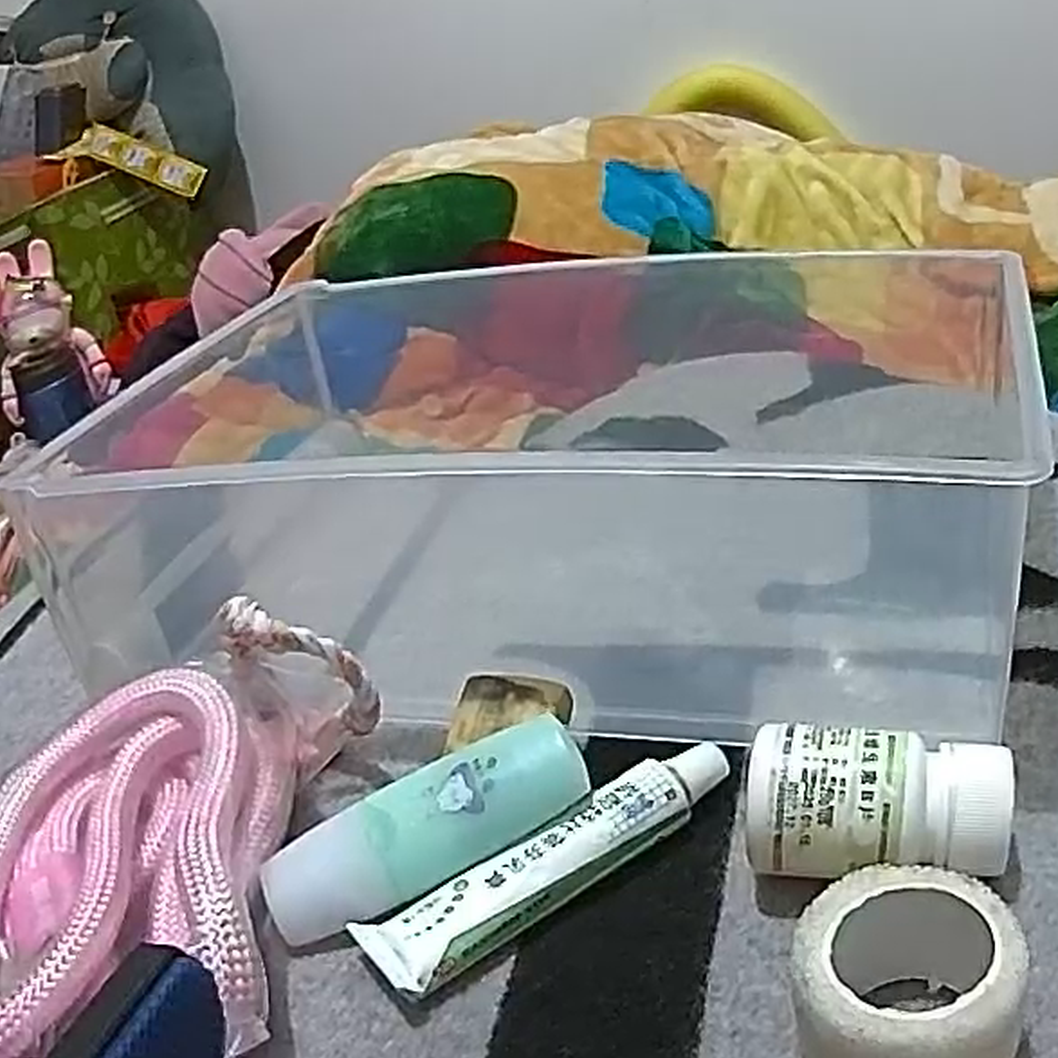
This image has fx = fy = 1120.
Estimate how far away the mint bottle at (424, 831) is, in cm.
23.0
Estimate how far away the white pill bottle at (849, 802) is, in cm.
20.6
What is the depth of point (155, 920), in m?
0.20
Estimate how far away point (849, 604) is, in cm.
22.3
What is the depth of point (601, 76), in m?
1.64
